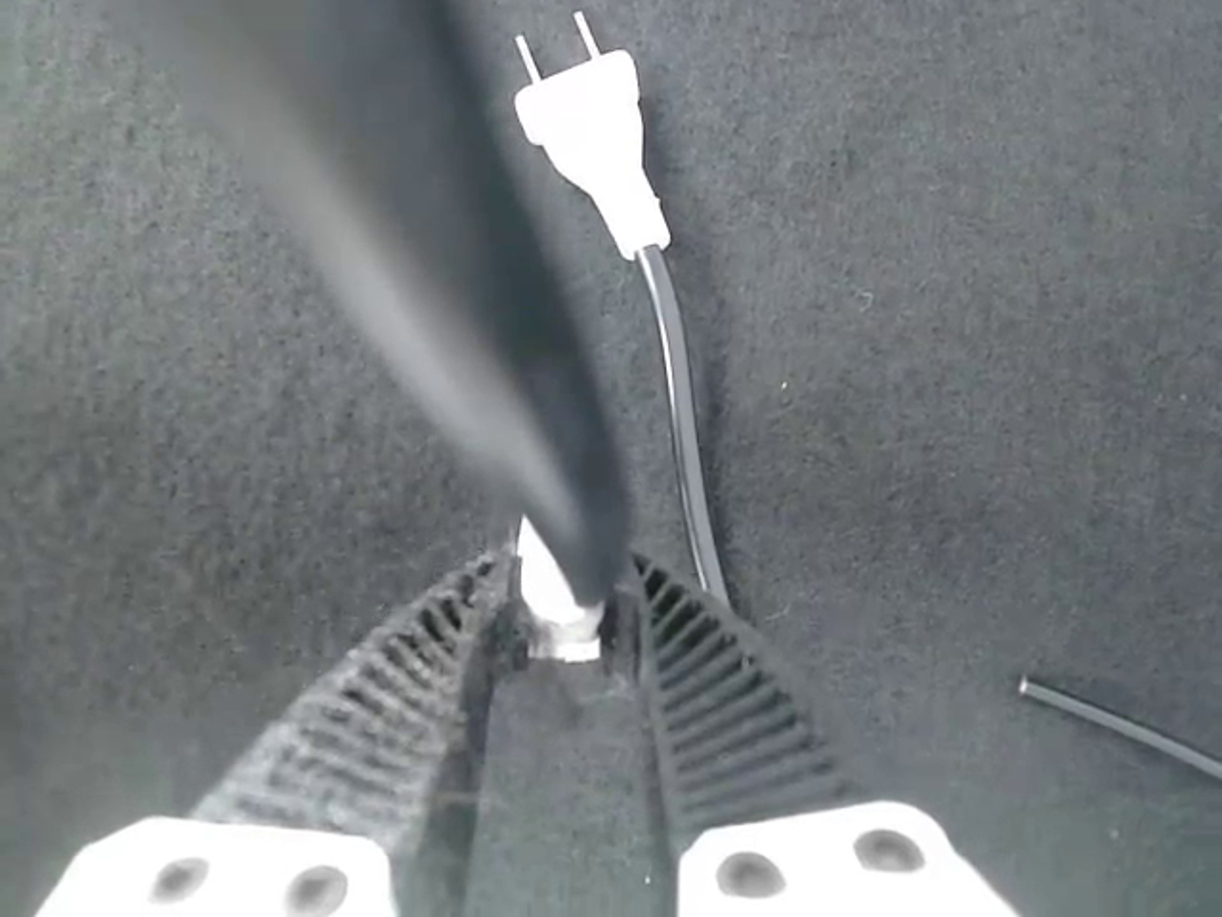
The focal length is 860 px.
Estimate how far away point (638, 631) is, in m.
0.11
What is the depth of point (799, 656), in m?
0.17
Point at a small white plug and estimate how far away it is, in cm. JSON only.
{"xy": [579, 113], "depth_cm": 17.4}
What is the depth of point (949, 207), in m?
0.17
